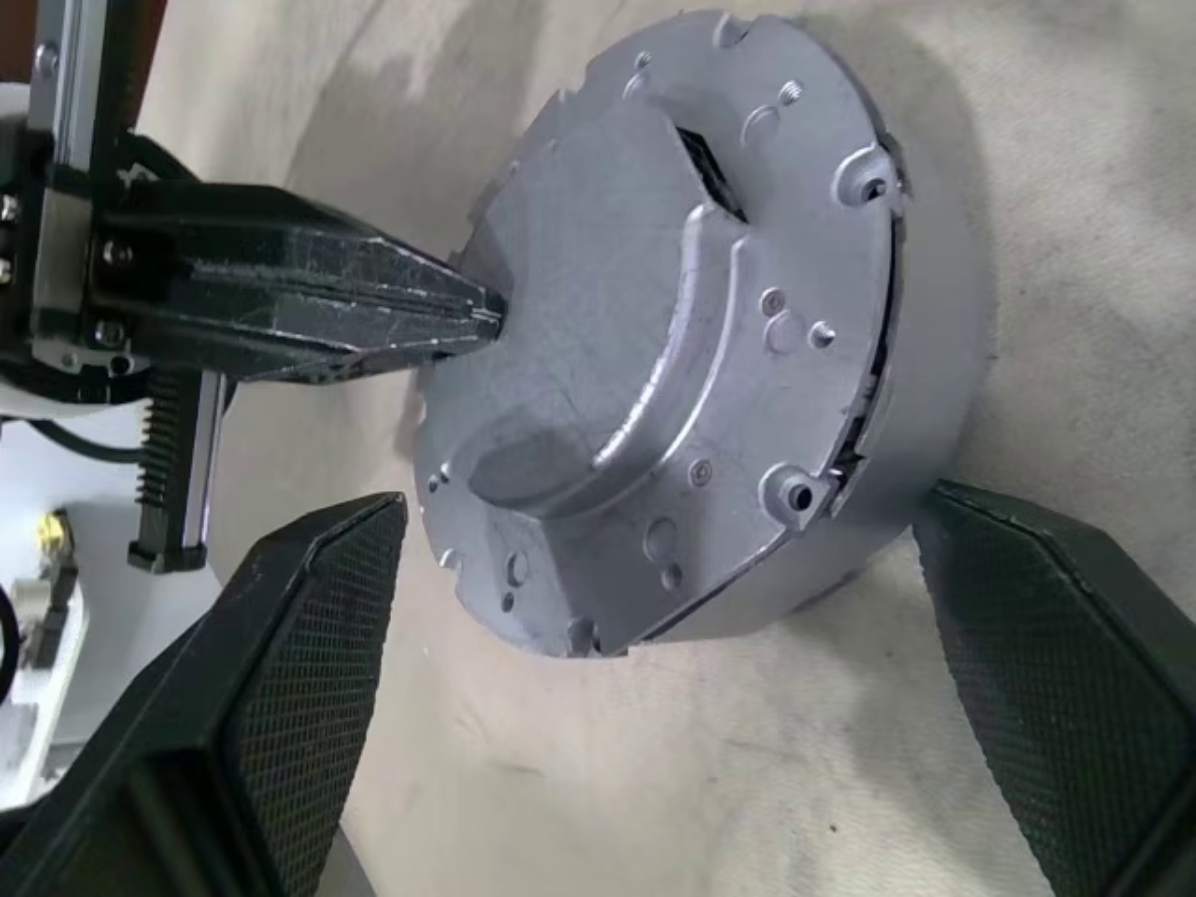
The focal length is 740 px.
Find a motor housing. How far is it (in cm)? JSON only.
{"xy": [879, 404], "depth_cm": 7.8}
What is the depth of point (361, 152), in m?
0.233
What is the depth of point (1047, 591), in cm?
6.9
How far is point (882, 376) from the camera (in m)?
0.077
